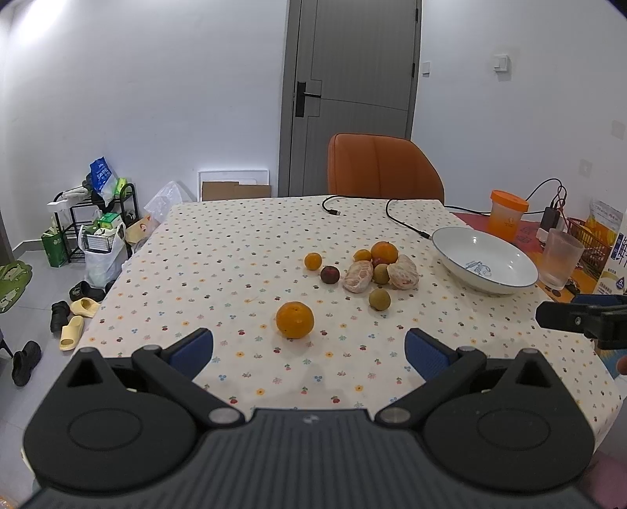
### Tell me the distance from the viewpoint to the orange chair near (384,168). Report lengths in meters.
0.902

### Of the two, the larger orange near (384,251) and the small greenish fruit near (379,298), which one is farther back?
larger orange

### Need depth of the white bowl near (510,274) from the camera. Report lengths in meters.
0.433

### How far is the small tangerine near (312,261) from me, looking through this camera (meters)?
0.415

### Distance from camera to the rack near (62,226) minus distance to the dotted tablecloth near (220,274): what is it (meters)?
1.154

### The rack near (62,226) to the small tangerine near (312,261), how far (meters)?
2.163

### ok so the dark plum near (329,274) and the spot at (189,151), which one is further away from the camera in this shot
spot at (189,151)

### the spot at (287,266) further than 0.8 m from cam
Answer yes or no.
No.

